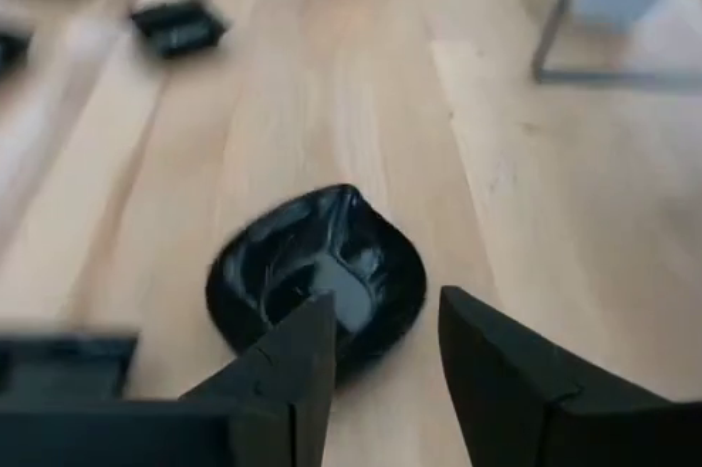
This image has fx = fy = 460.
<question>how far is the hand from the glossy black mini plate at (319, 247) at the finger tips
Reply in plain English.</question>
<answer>8.4 cm from the fingertips.</answer>
